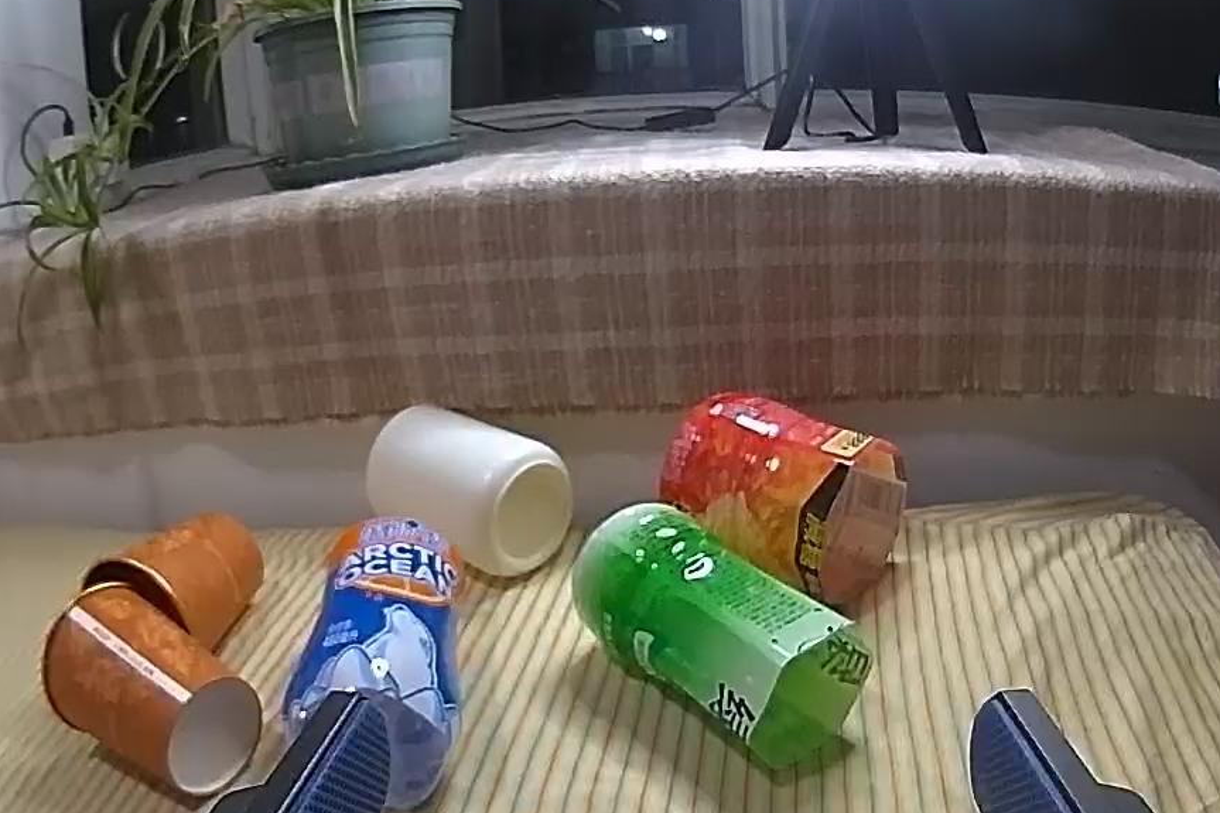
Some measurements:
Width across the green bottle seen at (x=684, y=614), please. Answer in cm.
5.5 centimeters wide.
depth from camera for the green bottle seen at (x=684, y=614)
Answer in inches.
Depth: 12.7 inches.
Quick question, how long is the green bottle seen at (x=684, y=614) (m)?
Approximately 0.126 meters.
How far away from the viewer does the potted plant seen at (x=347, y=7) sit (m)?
0.456 meters.
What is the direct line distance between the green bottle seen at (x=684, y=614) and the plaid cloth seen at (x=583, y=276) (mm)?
Roughly 209 millimeters in a straight line.
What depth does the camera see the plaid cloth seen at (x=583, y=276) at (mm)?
Maybe 452 millimeters.
